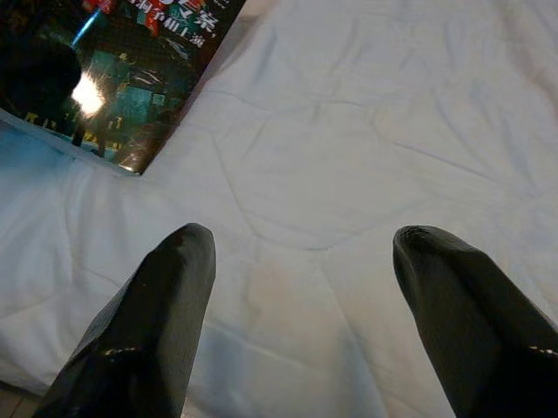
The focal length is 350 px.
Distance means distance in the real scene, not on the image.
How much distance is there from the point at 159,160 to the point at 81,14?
0.123 meters

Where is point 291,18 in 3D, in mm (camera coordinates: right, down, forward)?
(12, -176, 329)

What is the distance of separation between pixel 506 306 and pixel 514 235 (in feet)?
0.600

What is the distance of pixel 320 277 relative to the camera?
0.189 m

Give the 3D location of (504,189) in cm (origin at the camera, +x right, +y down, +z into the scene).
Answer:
(15.1, -1.1, 23.3)

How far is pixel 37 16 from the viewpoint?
0.230m

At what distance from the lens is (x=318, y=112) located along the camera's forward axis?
0.259 m

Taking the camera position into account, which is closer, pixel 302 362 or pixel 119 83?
pixel 302 362

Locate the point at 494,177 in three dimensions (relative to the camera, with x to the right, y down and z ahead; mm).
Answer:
(148, -19, 238)

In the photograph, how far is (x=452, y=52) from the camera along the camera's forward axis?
0.324 meters

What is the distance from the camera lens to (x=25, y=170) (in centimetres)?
22.2

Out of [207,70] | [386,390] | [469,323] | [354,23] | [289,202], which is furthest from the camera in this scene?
[354,23]

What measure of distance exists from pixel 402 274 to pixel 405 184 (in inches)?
5.49

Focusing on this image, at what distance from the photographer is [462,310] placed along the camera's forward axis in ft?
0.226

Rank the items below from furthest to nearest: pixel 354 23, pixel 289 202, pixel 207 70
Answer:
pixel 354 23
pixel 207 70
pixel 289 202

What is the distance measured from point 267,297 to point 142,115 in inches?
5.89

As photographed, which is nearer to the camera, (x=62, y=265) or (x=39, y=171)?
(x=62, y=265)

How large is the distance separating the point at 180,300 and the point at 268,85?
0.755ft

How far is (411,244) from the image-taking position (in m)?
0.093

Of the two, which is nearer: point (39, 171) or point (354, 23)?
point (39, 171)

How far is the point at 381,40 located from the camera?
1.060 ft

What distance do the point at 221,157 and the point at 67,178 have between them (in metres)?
0.096

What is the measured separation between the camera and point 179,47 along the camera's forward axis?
258 millimetres
